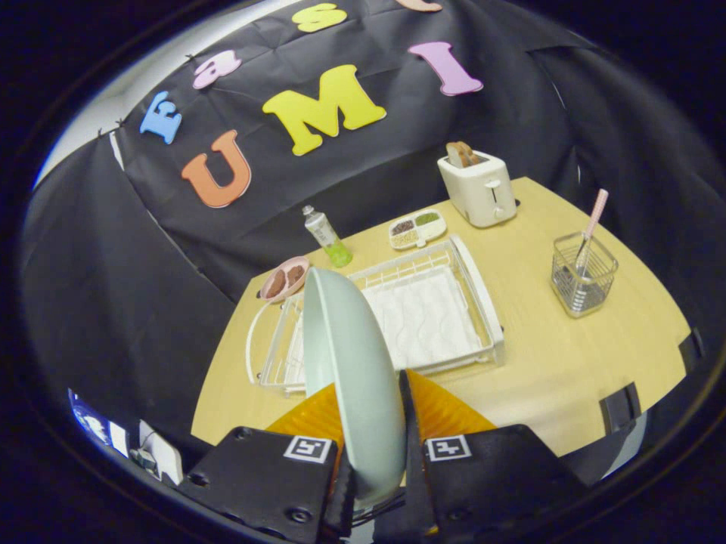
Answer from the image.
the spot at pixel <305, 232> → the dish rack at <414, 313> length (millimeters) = 660
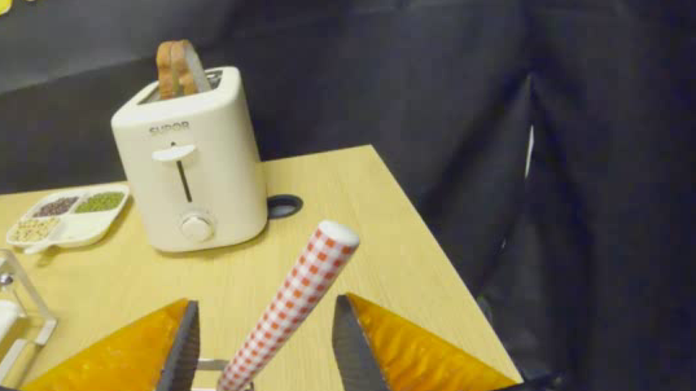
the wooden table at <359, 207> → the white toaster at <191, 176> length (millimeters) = 206
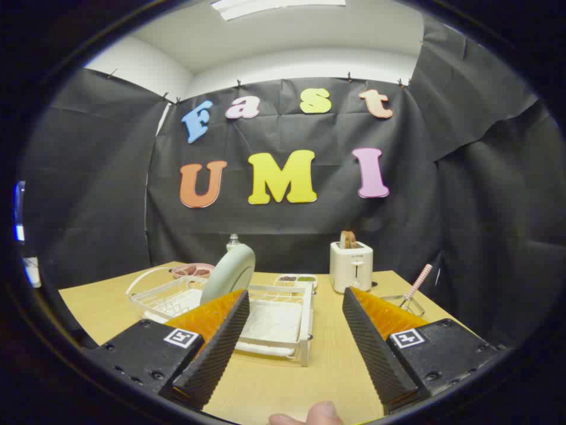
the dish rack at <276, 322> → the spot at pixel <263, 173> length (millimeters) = 806
